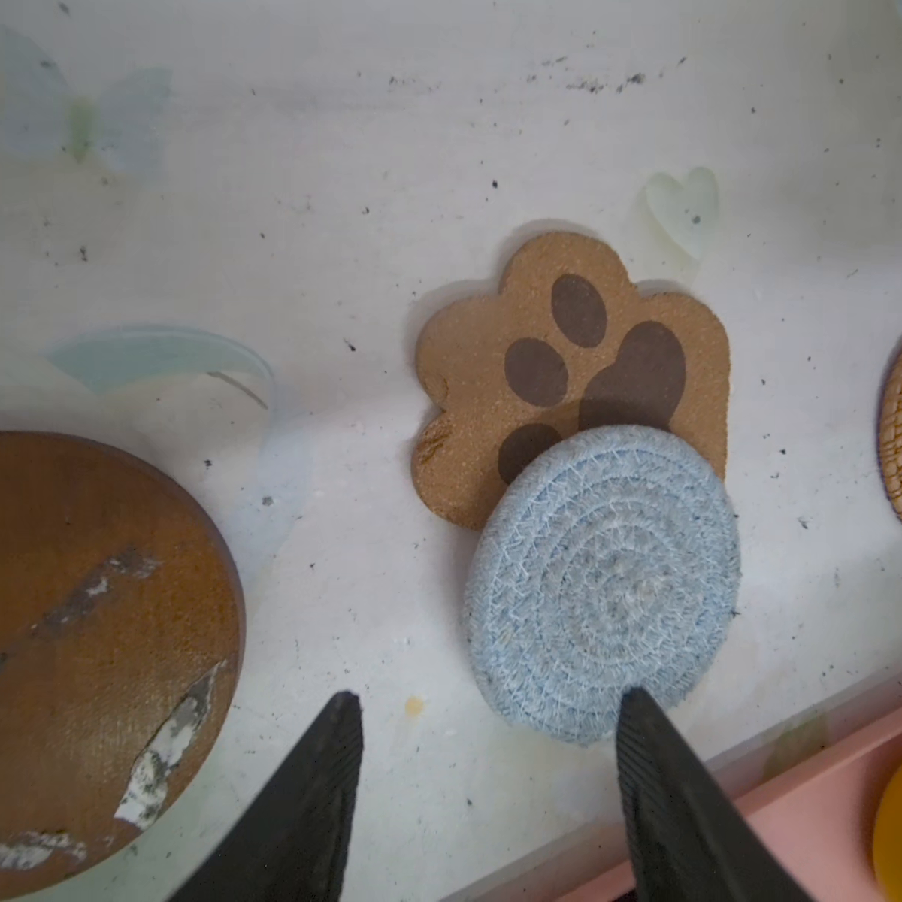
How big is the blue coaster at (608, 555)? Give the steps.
Real size ≈ 10.4 cm
Opposite edges: (550, 734), (658, 430)
Size in the image = √((658 − 550)² + (734 − 430)²) = 323 px
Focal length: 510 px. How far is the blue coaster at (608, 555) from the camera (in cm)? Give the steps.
Depth = focal length × real size ÷ size in the image = 510 × 10.4 ÷ 323 = 16.4 cm
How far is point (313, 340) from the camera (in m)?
0.16
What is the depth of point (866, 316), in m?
0.22
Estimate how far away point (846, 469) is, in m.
0.22
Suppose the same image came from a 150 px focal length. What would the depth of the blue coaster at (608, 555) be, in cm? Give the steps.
Depth = focal length × real size ÷ size in the image = 150 × 10.4 ÷ 323 = 4.8 cm
